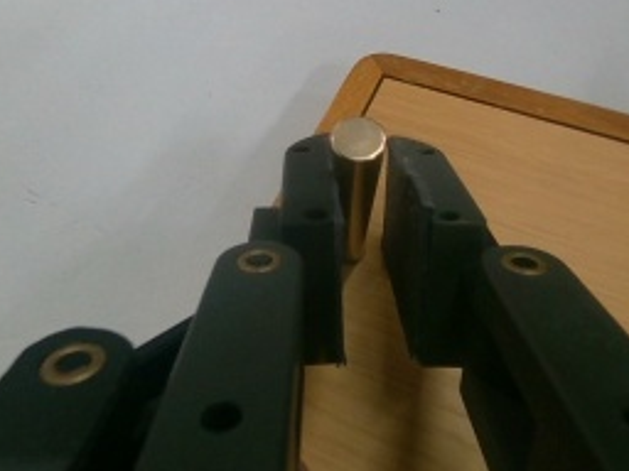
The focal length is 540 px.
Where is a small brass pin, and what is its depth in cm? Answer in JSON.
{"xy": [357, 180], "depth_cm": 9.4}
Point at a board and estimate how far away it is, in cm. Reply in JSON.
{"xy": [590, 207], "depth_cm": 11.7}
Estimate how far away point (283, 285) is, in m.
0.067
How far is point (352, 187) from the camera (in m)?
0.095
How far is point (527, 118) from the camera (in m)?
0.130
